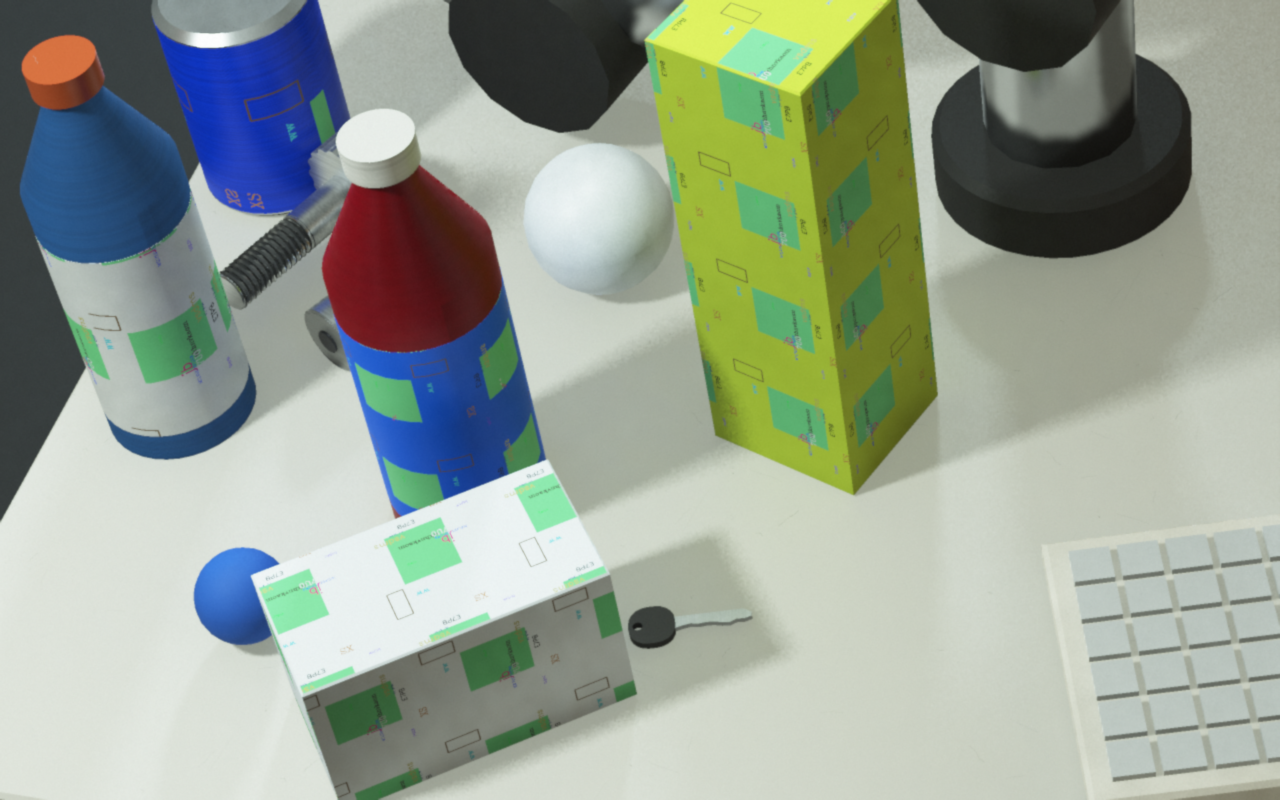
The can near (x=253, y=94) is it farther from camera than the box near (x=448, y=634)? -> Yep.
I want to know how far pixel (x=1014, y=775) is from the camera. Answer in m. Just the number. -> 1.14
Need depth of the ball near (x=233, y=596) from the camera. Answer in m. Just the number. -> 1.21
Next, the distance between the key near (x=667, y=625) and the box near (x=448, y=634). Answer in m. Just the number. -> 0.12
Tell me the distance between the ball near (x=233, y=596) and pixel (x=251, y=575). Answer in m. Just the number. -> 0.01
